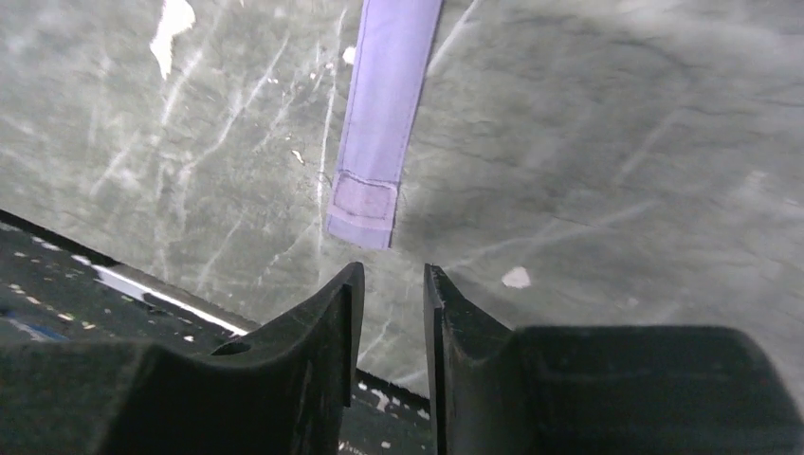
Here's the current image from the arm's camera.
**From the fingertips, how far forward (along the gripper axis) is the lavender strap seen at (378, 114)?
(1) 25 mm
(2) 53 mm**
2

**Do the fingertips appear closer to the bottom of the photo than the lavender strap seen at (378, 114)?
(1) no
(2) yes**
2

